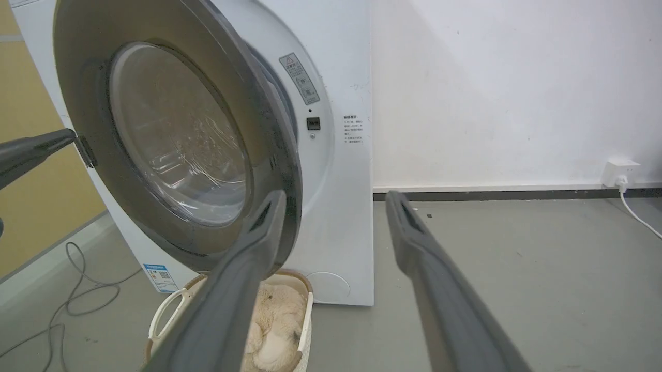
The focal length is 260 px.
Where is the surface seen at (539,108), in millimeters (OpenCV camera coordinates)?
(697, -257, 813)

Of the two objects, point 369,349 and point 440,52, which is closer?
point 369,349

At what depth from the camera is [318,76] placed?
0.392 metres

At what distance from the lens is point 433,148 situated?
0.919 metres

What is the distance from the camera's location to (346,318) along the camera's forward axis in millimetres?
628

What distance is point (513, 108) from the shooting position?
0.824m

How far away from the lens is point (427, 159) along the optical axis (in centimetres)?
94.1

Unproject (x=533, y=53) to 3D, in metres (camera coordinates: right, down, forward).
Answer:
(0.624, -0.404, 0.741)

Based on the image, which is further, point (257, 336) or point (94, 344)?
point (94, 344)

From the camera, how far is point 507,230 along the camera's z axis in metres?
0.843

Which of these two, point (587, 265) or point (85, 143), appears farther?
point (587, 265)

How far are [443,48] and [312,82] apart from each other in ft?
1.919

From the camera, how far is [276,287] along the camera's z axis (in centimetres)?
54.2

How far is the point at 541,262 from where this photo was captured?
2.328 ft

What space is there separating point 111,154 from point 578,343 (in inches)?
40.84

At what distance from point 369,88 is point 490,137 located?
71.2 cm

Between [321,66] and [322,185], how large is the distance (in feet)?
0.671

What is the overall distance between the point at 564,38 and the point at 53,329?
171.1 centimetres

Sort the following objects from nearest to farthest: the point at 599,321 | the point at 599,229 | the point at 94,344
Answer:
1. the point at 599,321
2. the point at 94,344
3. the point at 599,229

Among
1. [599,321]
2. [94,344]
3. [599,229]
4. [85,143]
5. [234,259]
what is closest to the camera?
[234,259]

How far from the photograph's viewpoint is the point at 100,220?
106.6 centimetres

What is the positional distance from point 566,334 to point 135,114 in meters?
1.003

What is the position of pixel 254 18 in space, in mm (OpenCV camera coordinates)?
(-111, -248, 368)
